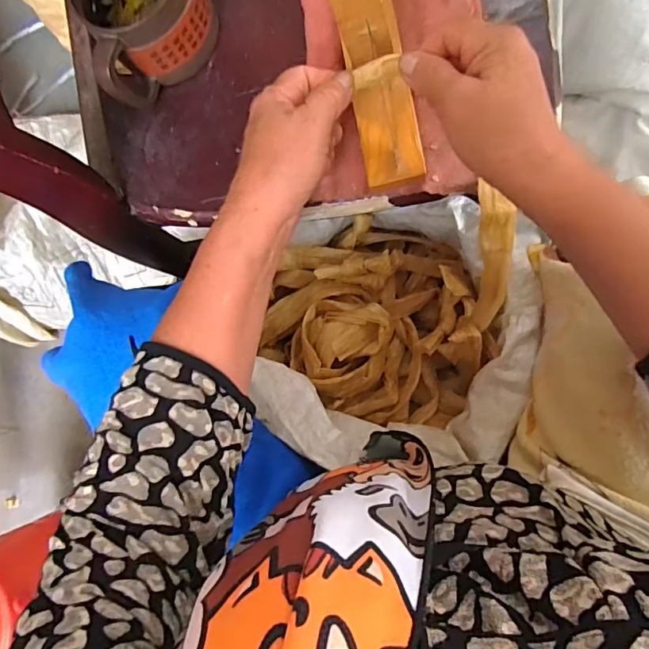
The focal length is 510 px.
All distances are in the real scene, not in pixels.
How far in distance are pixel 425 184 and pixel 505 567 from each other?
286 mm

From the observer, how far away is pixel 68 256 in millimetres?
812

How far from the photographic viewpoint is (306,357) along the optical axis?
504mm

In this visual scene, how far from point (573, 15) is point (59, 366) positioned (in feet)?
1.975

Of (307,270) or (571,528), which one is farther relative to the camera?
(307,270)

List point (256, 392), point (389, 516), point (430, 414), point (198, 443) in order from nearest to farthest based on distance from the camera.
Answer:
point (389, 516)
point (198, 443)
point (256, 392)
point (430, 414)

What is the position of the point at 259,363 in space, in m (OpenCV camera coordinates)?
(-0.057, 0.034, 0.443)

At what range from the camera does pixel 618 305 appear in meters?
0.281

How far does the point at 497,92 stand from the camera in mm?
267

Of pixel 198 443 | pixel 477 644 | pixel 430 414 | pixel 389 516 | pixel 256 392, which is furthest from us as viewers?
pixel 430 414

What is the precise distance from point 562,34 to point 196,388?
52.5 cm

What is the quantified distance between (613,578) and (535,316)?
0.247m

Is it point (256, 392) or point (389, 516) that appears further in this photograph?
point (256, 392)

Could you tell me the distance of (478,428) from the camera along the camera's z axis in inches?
16.61

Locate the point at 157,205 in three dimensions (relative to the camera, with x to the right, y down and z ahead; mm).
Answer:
(-149, -107, 462)

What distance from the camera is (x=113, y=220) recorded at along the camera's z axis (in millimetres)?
480

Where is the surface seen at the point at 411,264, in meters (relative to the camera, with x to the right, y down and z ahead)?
(0.091, -0.062, 0.524)

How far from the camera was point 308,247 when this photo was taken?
0.539m

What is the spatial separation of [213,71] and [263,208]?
23.0 centimetres

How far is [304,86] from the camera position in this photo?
0.338 meters

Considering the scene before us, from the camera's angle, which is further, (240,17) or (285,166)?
(240,17)

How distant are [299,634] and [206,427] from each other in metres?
0.139

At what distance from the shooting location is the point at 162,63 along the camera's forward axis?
427mm
